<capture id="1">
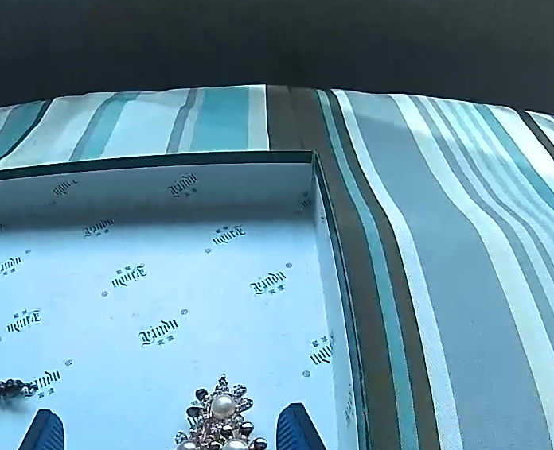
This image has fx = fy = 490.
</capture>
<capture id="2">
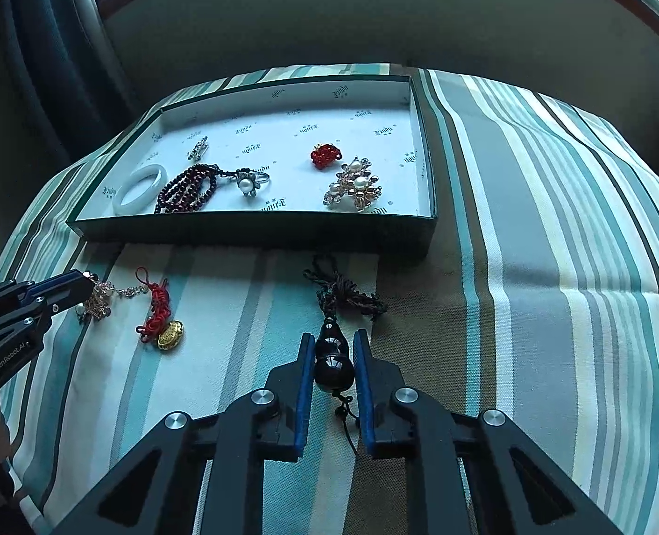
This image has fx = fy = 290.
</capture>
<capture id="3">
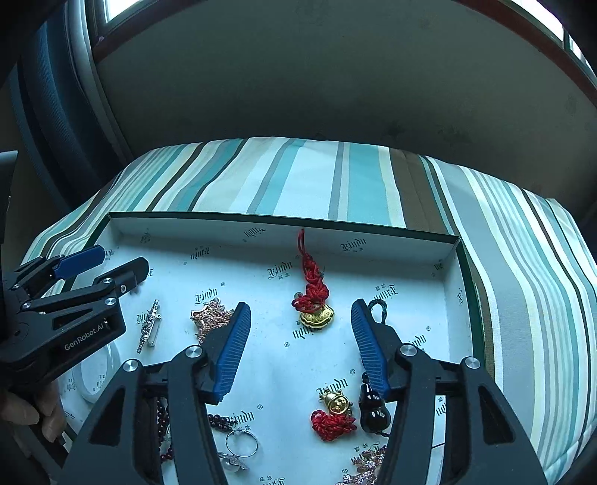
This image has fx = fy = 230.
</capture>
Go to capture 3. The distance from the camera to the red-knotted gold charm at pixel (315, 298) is 14.2 centimetres.
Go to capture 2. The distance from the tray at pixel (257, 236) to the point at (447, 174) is 15.2 centimetres.
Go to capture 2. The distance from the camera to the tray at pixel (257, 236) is 17.2 centimetres.
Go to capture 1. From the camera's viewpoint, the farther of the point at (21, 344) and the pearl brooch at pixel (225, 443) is the point at (21, 344).
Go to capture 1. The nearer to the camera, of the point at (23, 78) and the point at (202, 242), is the point at (202, 242).
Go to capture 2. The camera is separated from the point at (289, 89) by 27.7 centimetres.
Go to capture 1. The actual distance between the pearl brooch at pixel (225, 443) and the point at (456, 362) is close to 11.5 centimetres.
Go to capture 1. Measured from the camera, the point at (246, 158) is 27.5 centimetres away.
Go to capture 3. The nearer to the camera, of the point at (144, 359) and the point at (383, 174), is the point at (144, 359).
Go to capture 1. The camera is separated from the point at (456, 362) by 20.9 centimetres.
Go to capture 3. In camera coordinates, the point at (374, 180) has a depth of 24.5 centimetres.
